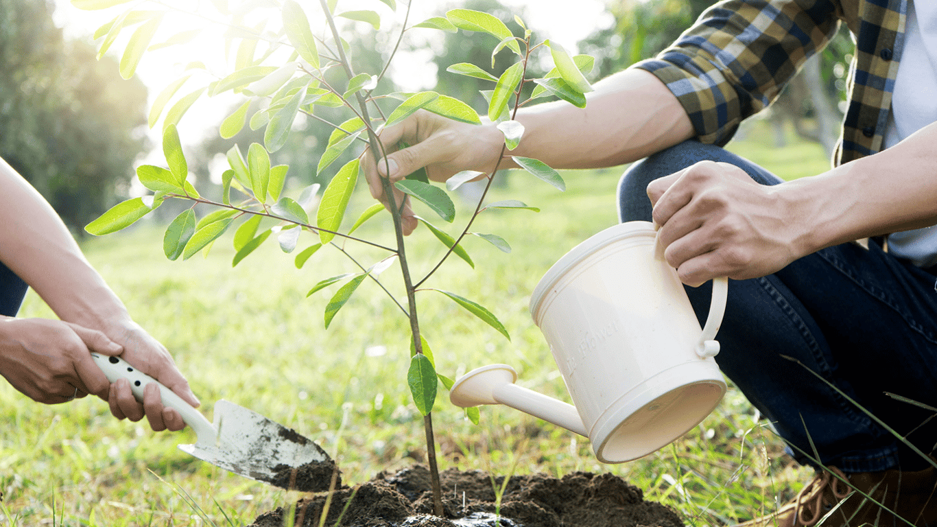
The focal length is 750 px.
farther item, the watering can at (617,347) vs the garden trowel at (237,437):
The garden trowel
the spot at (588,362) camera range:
526 mm
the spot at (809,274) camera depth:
678 mm
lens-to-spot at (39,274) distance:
681 mm
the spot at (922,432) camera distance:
681 mm
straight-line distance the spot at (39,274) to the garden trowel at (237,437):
237 mm
